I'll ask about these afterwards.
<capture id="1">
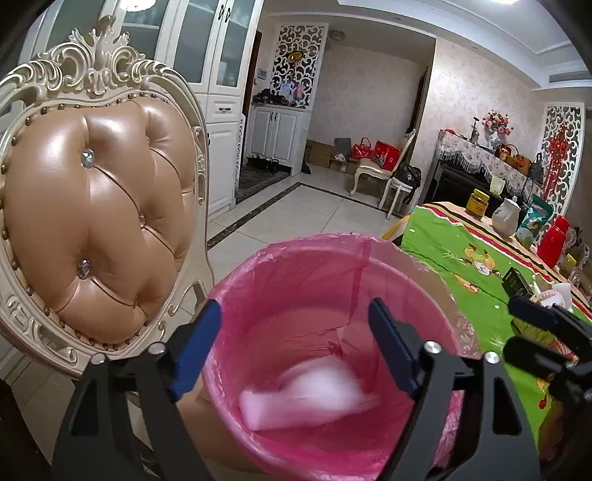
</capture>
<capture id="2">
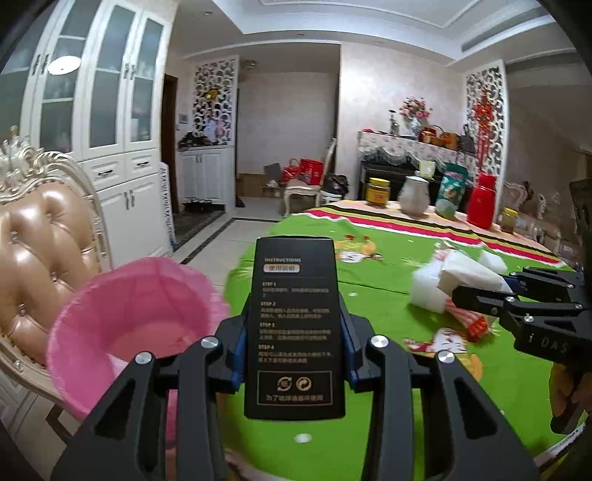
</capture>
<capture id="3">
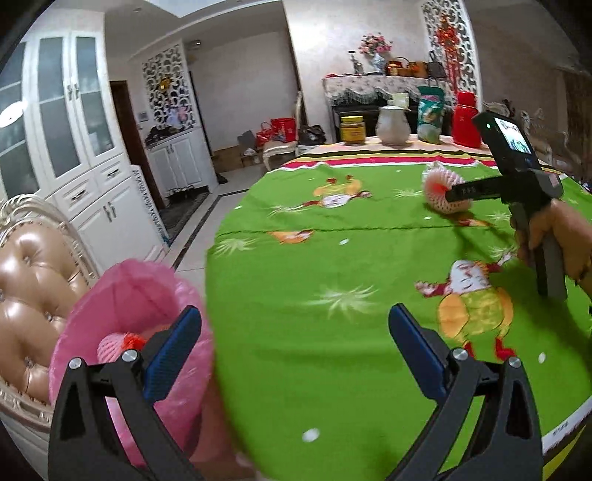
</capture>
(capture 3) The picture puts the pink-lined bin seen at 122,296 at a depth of 0.25 metres.
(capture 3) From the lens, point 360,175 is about 0.50 metres away.
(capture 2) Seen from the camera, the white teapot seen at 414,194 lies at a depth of 0.75 metres.
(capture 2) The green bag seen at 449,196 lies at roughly 0.78 metres from the camera.
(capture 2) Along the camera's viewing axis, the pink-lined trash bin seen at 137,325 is 0.29 metres out.
